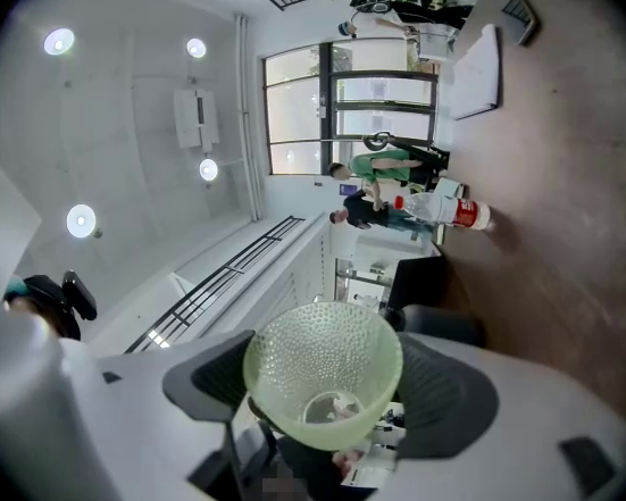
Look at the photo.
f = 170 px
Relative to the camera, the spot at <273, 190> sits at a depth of 4.82m.
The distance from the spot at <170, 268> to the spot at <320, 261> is 3.86m.
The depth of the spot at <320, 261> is 4.92m.
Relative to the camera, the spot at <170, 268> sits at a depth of 3.37m.
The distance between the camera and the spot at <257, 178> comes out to 4.67m.
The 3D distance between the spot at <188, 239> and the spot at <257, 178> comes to 2.53m.
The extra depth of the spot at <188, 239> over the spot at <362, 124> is 0.60m.
